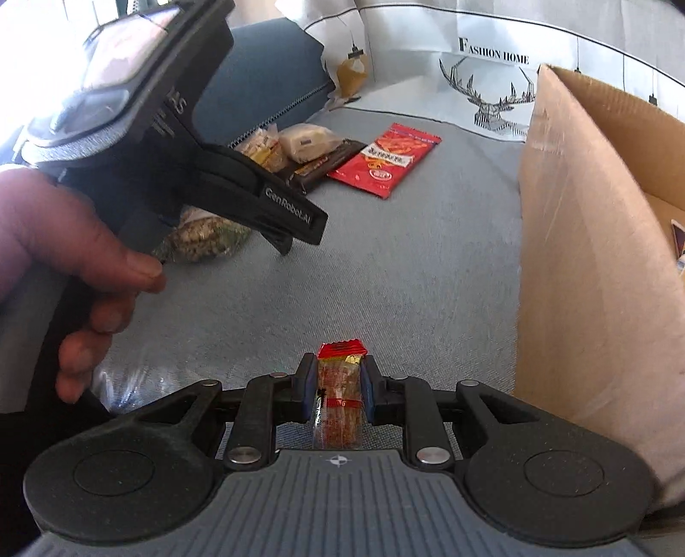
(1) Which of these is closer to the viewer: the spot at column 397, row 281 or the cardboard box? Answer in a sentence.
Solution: Between the cardboard box and the spot at column 397, row 281, the nearer to the camera turns out to be the cardboard box.
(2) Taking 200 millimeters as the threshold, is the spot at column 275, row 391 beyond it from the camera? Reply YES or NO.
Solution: NO
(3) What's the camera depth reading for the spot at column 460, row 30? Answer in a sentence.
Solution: The distance between the camera and the spot at column 460, row 30 comes out to 385 millimeters.
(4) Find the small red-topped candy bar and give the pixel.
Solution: column 340, row 398
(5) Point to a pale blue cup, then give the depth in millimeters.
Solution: I can't see the pale blue cup here.
